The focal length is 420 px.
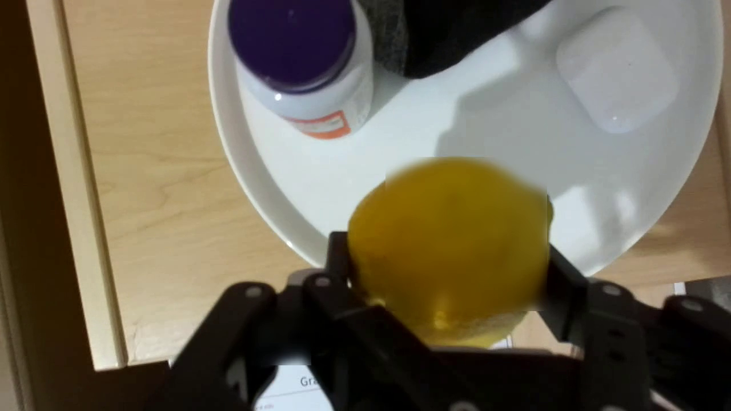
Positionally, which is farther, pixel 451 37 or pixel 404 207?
pixel 451 37

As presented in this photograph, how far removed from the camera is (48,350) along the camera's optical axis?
12.23 inches

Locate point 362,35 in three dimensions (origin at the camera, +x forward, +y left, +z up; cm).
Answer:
(14.4, 0.1, 5.9)

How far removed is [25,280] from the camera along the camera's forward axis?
30.2cm

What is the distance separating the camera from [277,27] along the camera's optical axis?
12.9cm

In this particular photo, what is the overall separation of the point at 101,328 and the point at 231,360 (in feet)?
0.69

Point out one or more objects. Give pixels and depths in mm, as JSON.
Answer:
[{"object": "white plate", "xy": [420, 129], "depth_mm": 238}, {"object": "black sock", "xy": [450, 34], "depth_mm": 215}, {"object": "lemon", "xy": [450, 222], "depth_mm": 134}]

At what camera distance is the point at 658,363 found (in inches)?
4.54

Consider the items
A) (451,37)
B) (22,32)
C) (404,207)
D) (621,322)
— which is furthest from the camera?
(22,32)

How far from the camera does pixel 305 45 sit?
0.425 ft

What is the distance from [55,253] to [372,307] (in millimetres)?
332

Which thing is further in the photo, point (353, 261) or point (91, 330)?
point (91, 330)

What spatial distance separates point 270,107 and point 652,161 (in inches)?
8.21

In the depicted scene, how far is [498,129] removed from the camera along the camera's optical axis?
0.780ft

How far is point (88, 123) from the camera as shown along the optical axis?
0.801 ft

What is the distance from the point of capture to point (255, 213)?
243mm

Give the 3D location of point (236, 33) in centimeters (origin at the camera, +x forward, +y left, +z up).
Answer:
(12.9, 4.0, 5.4)

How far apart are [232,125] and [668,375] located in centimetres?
21.3
